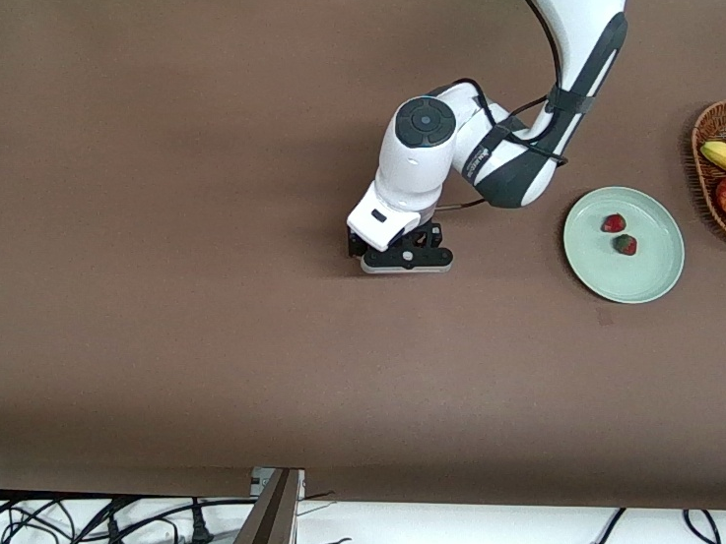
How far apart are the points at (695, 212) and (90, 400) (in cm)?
104.7
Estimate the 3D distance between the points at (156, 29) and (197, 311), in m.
0.543
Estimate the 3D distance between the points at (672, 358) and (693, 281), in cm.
13.4
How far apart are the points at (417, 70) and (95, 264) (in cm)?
66.6
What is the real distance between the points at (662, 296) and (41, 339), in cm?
100.3
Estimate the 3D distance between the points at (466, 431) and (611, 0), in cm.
65.2
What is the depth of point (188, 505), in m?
0.951
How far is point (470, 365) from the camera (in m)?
1.017
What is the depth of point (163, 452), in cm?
97.7
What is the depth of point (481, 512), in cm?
95.3
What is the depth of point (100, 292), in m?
1.053
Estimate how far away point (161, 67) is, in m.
1.189
